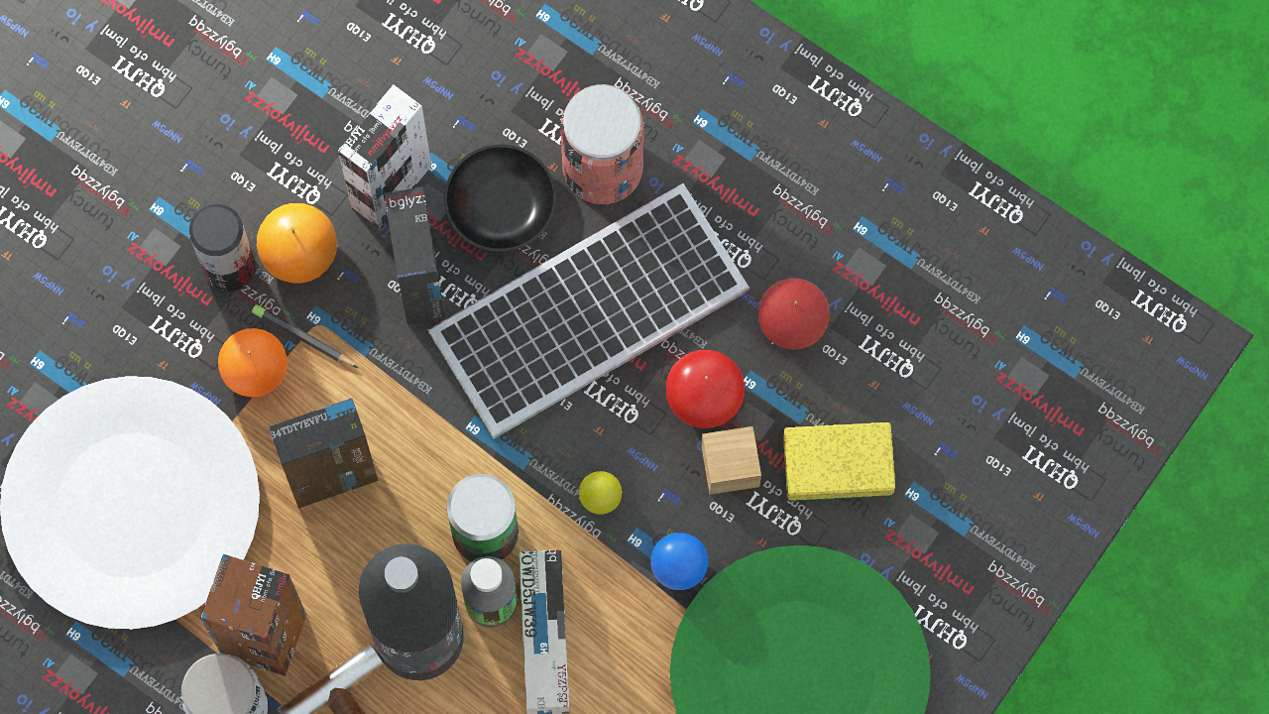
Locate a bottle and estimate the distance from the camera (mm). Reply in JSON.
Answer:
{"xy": [489, 591], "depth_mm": 3511}

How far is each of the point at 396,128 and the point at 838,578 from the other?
0.623m

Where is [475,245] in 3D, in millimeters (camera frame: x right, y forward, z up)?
(-161, 3707, 113)

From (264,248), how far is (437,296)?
18.6cm

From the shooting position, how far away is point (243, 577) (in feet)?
11.283

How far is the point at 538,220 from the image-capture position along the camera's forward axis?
3726 mm

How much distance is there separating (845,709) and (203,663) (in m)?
0.629

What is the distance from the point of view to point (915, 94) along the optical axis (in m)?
4.634

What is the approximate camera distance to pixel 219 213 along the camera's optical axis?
3600mm

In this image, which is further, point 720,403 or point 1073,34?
point 1073,34

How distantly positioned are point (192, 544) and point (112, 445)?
5.17 inches

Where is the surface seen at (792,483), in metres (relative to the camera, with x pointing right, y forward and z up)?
(0.157, 3.635, -0.125)

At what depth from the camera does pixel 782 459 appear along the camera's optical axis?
12.057 feet

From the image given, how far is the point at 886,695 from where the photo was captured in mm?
3604

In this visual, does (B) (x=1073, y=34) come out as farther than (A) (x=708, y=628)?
Yes

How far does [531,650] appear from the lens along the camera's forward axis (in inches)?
141.10

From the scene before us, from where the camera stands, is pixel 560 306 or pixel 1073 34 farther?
pixel 1073 34

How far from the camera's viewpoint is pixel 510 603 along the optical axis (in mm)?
3564
